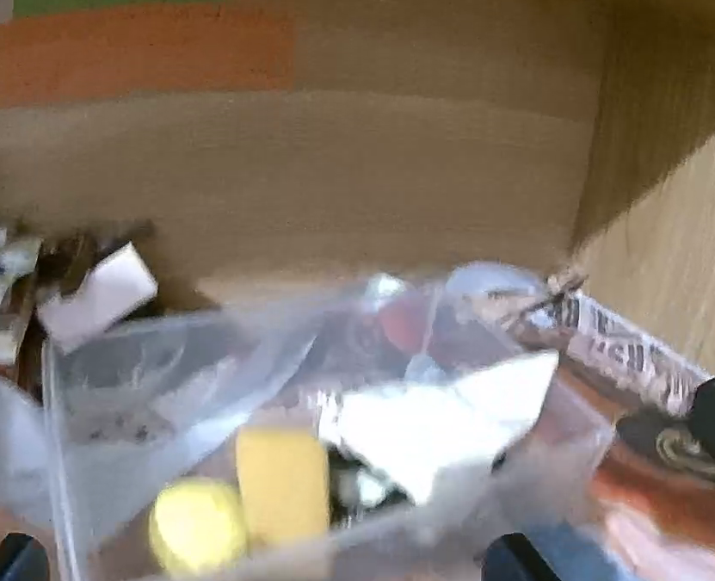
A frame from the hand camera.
larger camera distance the spot at pixel (166, 441) or the spot at pixel (693, 338): The spot at pixel (693, 338).
distance from camera to the spot at pixel (415, 491): 23.1 centimetres.
camera range to the spot at pixel (522, 577): 8.5 centimetres.
